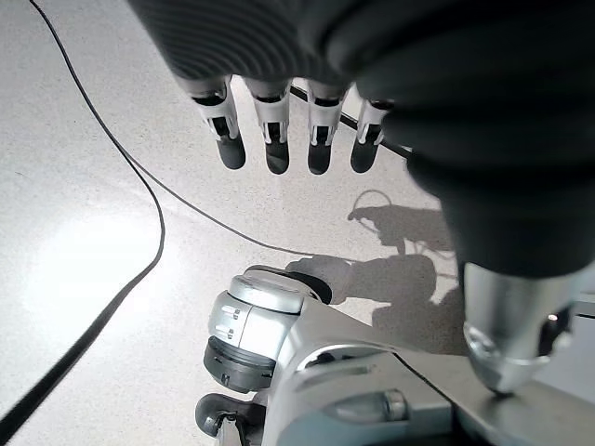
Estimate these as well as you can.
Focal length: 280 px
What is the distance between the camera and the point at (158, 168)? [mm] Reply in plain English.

The camera is 541mm from the point at (158, 168).

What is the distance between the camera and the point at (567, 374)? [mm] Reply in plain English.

The camera is 434mm from the point at (567, 374).

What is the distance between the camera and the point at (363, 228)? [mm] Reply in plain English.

The camera is 650mm from the point at (363, 228).

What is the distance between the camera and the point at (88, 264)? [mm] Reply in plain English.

The camera is 514mm from the point at (88, 264).

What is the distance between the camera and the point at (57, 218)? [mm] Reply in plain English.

The camera is 508mm from the point at (57, 218).

